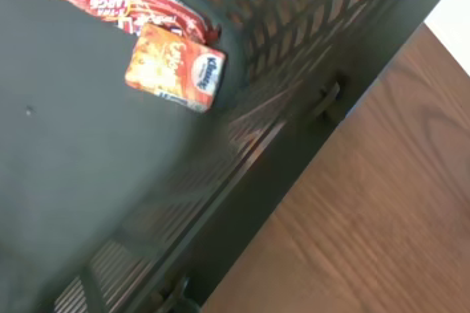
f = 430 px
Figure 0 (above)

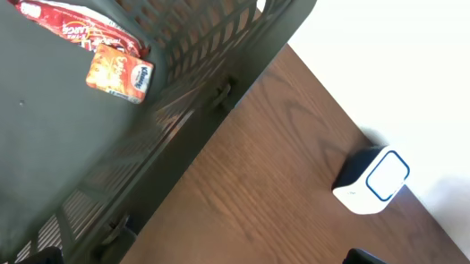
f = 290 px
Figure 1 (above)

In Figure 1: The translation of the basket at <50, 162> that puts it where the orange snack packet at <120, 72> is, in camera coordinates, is 8.3 centimeters to the right, 11.2 centimeters up and 0.9 centimeters forward.
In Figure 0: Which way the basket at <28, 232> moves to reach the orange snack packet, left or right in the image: right.
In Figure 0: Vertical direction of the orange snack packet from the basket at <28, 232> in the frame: up
